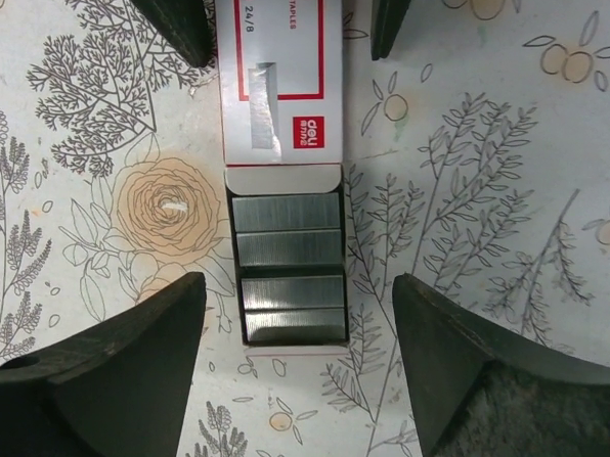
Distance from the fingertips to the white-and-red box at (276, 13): 0.085 m.
